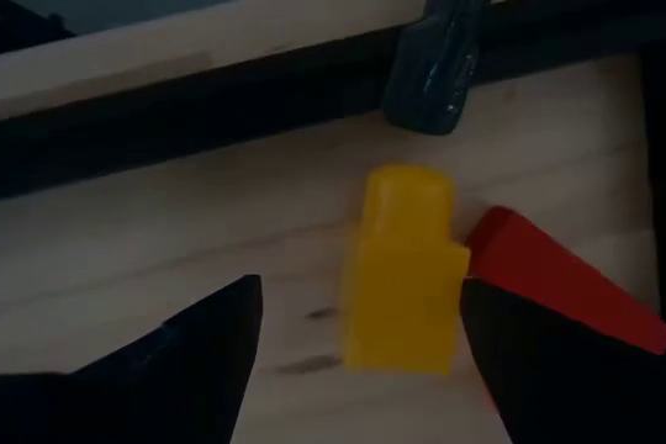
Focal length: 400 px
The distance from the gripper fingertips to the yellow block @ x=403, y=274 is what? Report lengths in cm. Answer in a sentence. The distance separating the yellow block @ x=403, y=274 from the fingertips is 1.1 centimeters.
